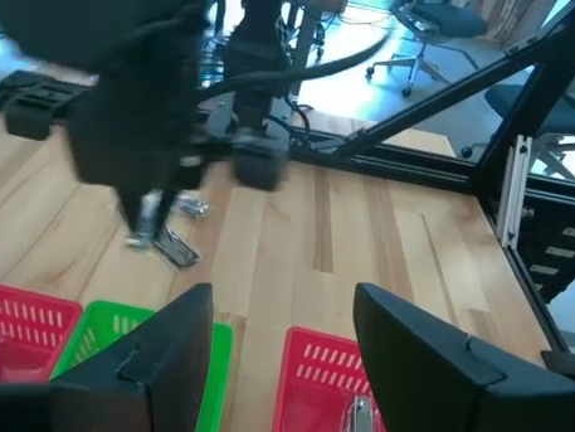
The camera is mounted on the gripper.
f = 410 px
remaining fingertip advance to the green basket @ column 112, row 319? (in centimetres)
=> I'd say 17.7 cm.
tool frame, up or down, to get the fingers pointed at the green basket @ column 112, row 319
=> Go down.
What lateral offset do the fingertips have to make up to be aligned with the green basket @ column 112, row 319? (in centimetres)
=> Roughly 12.0 cm left.
